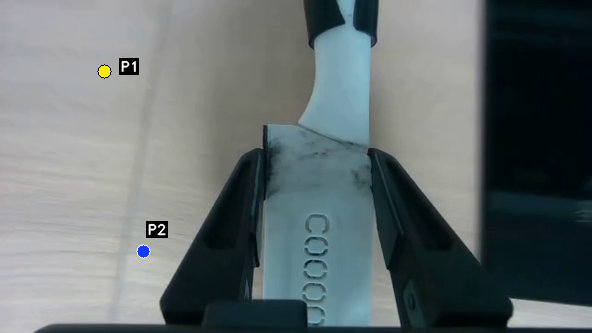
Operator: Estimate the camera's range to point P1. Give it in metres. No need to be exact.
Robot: 0.20 m
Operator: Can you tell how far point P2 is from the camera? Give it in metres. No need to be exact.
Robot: 0.18 m
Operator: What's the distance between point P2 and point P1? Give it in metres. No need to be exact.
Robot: 0.12 m
